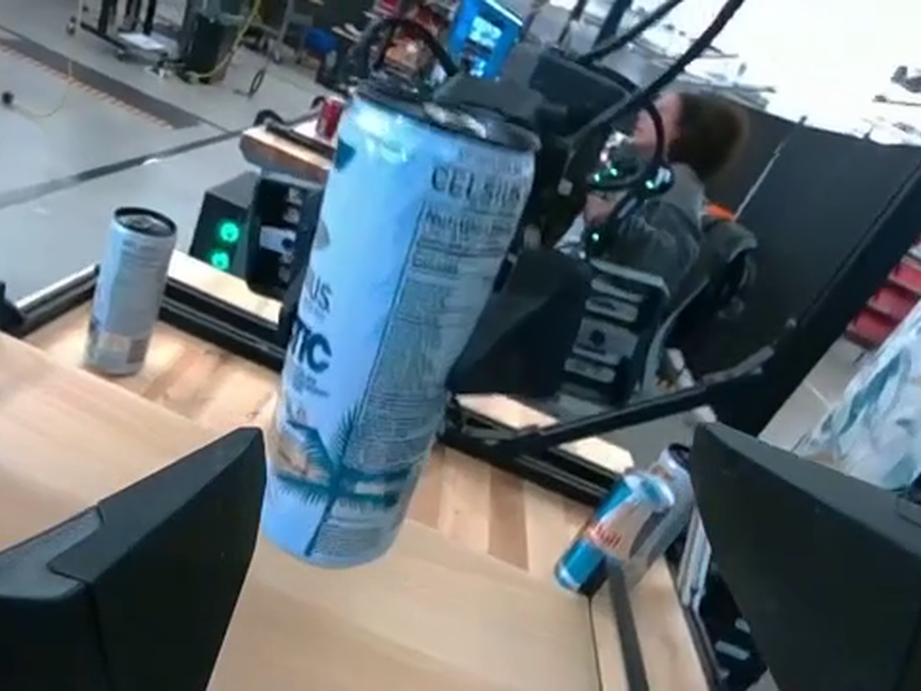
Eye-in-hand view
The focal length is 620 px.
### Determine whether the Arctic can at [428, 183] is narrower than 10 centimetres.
yes

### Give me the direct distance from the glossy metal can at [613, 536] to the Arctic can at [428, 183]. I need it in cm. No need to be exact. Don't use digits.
forty-nine centimetres

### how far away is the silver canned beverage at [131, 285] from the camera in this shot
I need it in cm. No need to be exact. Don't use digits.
fifty-seven centimetres

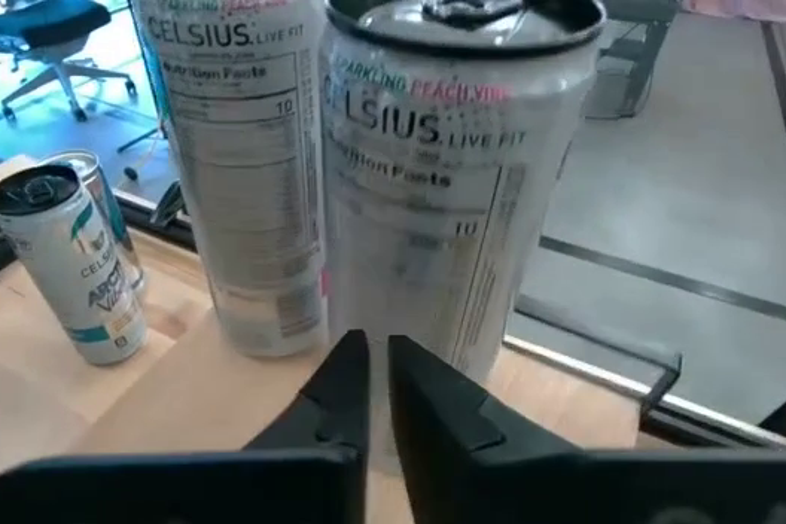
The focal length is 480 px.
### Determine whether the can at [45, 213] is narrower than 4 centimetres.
no

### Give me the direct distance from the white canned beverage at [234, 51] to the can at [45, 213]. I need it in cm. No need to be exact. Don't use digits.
twenty-three centimetres

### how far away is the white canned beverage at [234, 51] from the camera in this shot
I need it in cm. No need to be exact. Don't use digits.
thirteen centimetres

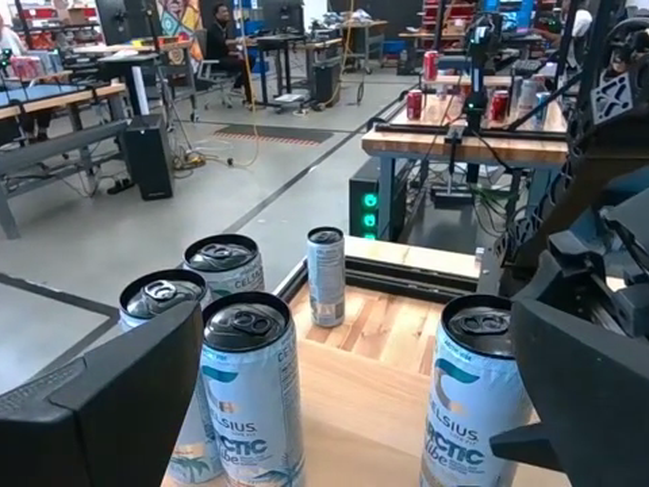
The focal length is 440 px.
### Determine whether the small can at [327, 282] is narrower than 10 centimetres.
yes

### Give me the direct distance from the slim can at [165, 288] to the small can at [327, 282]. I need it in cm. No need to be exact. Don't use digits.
forty-one centimetres

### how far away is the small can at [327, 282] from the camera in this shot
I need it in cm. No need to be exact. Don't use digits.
sixty-eight centimetres

